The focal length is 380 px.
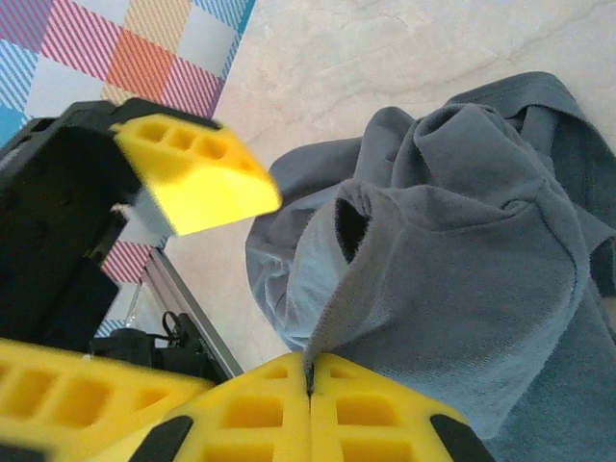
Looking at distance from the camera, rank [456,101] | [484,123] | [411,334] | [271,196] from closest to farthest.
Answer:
[411,334] → [271,196] → [484,123] → [456,101]

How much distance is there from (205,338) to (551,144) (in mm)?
458

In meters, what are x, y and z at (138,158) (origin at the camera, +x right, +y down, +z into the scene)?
(-0.063, -0.028, 0.144)

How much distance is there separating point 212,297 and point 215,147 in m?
0.421

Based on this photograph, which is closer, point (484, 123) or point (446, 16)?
point (484, 123)

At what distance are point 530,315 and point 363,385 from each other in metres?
0.084

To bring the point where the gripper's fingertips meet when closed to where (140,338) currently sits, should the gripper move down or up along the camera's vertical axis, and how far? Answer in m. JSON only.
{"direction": "down", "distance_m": 0.091}

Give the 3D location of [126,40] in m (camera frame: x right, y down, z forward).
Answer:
(-0.277, -0.299, 0.586)

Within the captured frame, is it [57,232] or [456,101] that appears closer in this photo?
[57,232]

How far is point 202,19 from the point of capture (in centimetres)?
63.7

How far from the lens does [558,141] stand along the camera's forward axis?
0.766ft

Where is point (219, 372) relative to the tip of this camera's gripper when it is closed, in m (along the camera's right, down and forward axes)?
(-0.107, 0.143, 0.383)

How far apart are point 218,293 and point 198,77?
0.394 meters

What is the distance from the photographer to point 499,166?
161 millimetres

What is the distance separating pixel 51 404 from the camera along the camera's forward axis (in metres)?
0.084

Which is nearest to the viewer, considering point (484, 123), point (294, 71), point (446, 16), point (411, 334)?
point (411, 334)

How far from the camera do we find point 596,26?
0.246 meters

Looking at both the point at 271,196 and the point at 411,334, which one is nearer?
the point at 411,334

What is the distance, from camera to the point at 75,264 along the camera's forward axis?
0.488 feet

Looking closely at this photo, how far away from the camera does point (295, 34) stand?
0.508m

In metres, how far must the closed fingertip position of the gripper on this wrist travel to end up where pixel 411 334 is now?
0.046

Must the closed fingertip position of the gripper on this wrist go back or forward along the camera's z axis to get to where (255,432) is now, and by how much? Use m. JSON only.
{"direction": "back", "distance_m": 0.033}

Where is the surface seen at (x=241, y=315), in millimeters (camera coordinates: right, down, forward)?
(-79, 104, 477)

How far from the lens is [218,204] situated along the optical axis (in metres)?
0.156

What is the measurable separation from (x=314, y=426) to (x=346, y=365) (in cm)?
2.3

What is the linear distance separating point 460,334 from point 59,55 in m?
0.652

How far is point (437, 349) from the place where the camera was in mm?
123
